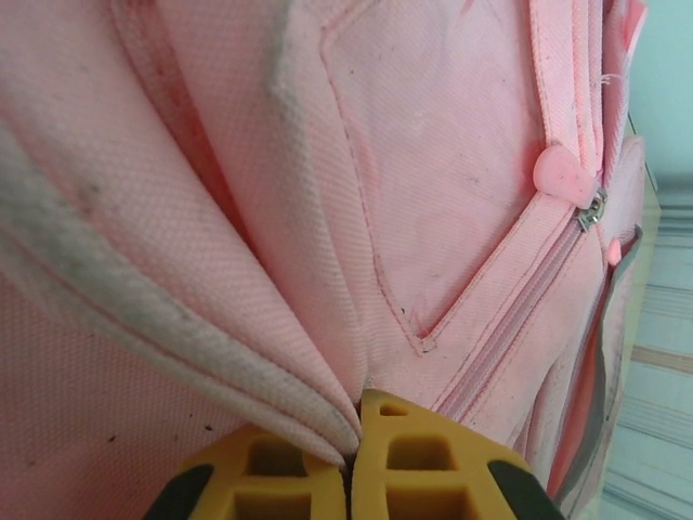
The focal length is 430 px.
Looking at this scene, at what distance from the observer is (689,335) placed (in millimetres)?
657

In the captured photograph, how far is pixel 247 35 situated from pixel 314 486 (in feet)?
0.224

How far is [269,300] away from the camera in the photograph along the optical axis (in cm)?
6.8

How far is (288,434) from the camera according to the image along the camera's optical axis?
0.221 ft

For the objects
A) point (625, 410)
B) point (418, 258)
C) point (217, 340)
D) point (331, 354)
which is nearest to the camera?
point (217, 340)

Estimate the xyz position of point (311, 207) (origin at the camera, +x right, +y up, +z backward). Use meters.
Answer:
(-0.005, 0.009, -0.073)

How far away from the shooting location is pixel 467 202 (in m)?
0.156

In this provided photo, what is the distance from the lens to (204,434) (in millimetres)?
82

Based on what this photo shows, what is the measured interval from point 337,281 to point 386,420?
27mm

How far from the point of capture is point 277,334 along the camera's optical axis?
66mm

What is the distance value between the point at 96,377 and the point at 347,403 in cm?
4.4

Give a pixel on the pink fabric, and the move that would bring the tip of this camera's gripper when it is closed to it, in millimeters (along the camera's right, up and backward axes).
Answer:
(271, 359), offset (-13, 19, 27)

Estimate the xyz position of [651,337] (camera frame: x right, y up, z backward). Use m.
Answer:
(0.505, -0.126, -0.687)

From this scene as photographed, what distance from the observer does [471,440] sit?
0.227ft

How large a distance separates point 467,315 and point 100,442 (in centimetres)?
12.3

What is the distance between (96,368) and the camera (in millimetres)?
72

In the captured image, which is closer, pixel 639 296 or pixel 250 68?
pixel 250 68

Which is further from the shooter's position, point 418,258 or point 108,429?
point 418,258
